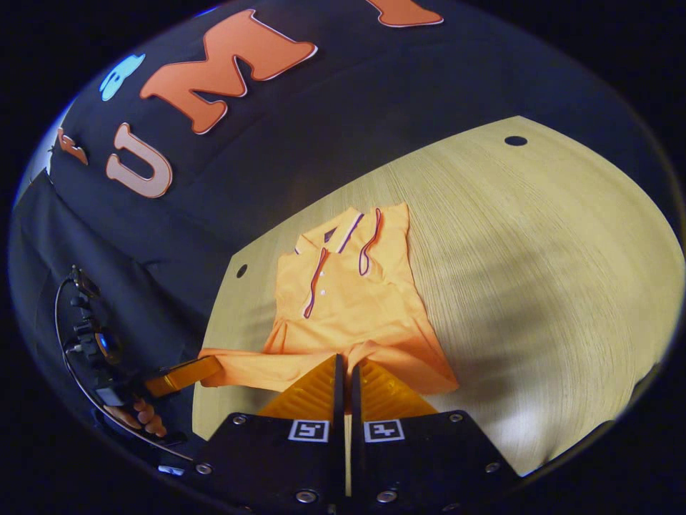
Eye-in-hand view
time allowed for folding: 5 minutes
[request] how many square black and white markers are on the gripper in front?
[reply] two markers
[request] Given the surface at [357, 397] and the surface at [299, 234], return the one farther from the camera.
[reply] The surface at [299, 234]
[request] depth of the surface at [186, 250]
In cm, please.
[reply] 70.2 cm
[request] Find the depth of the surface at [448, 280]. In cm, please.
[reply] 26.5 cm
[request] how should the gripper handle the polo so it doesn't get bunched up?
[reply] pinch it gently by the hem and move slowly so the fabric stays flat.
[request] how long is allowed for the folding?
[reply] the folding is allowed 5 minutes.
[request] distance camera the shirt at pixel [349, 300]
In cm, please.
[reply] 33.5 cm
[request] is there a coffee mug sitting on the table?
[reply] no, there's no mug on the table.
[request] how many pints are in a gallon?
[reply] there are 8 pints in a gallon.
